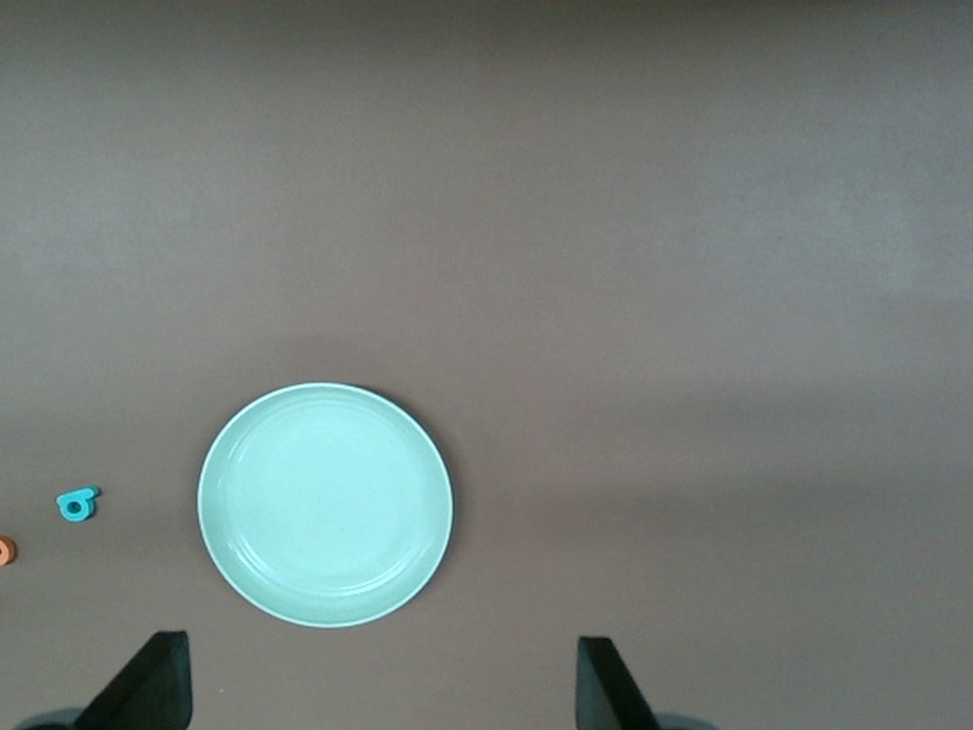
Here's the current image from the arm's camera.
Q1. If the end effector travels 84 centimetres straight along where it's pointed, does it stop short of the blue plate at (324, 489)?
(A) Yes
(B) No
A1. B

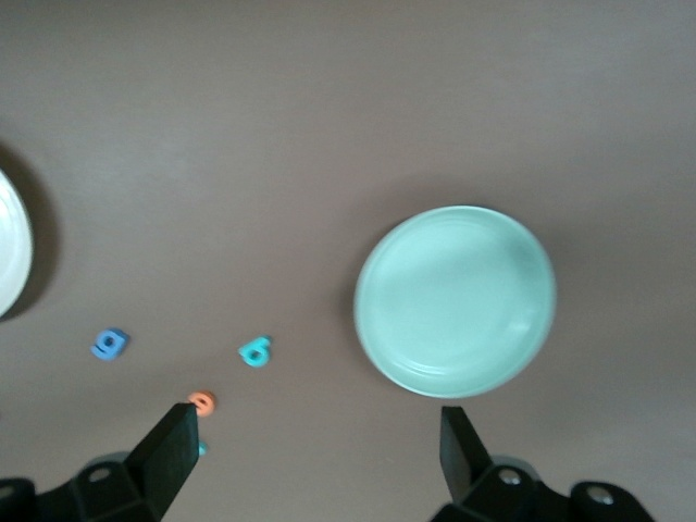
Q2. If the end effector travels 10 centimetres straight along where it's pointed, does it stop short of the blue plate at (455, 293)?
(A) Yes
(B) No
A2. A

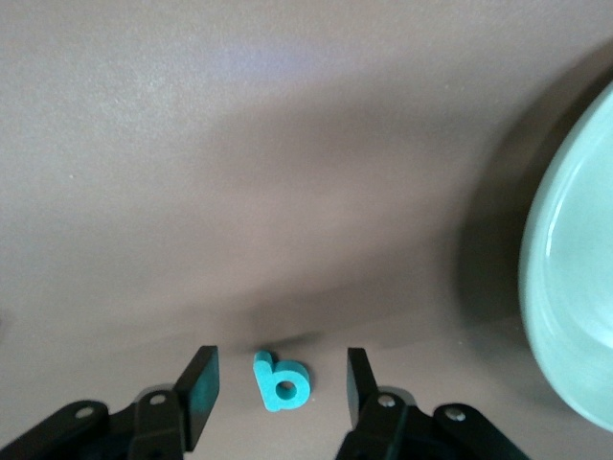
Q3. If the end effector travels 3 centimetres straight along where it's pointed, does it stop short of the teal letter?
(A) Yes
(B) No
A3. B

